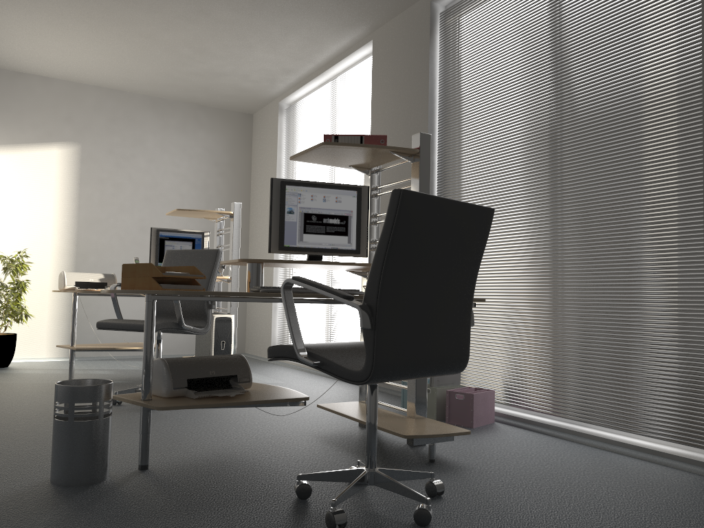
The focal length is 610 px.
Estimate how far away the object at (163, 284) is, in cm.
271.1
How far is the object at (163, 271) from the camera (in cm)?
271.4
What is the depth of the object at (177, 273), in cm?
264.8
